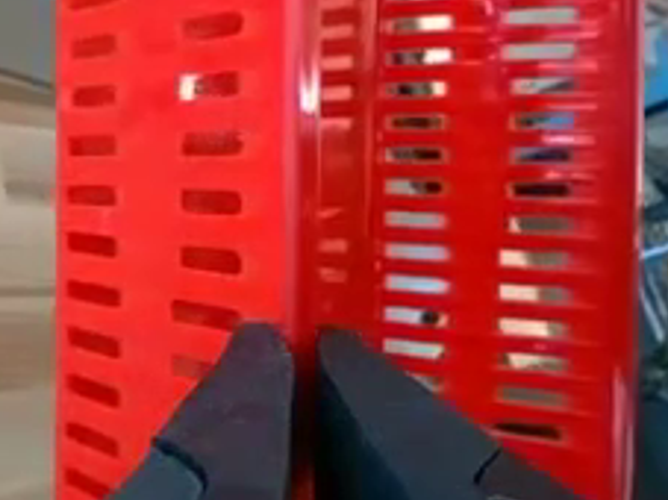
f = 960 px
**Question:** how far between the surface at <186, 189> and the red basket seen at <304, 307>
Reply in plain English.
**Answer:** That's roughly 26 mm.

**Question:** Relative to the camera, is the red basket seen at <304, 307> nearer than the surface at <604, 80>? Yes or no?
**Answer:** Yes

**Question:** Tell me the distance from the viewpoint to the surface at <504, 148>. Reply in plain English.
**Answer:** Estimated at 217 mm.

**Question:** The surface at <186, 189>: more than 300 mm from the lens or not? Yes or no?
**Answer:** No

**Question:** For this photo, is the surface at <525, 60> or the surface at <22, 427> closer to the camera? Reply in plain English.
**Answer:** Pretty sure it's the surface at <525, 60>.

